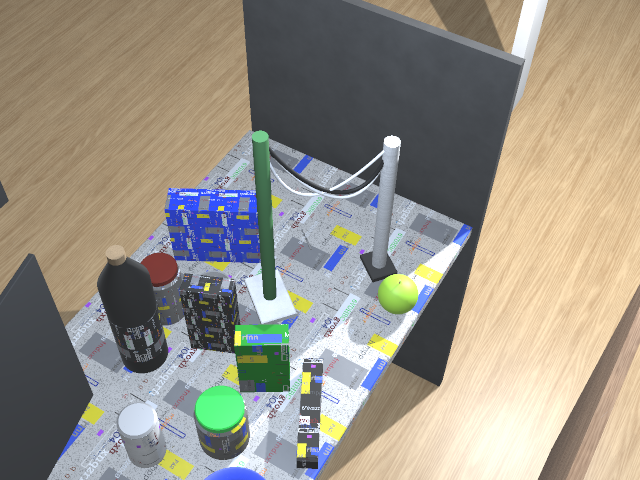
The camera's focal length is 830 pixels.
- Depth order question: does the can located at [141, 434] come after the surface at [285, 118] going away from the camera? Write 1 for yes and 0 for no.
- 0
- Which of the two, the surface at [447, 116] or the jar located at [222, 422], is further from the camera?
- the surface at [447, 116]
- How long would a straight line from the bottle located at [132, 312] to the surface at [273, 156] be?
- about 0.35 metres
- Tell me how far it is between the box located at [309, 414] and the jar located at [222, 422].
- about 0.17 metres
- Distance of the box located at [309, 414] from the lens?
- about 1.44 metres
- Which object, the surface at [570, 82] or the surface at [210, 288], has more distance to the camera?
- the surface at [570, 82]
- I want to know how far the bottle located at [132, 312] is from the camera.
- about 1.38 metres
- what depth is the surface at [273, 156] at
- about 1.34 metres
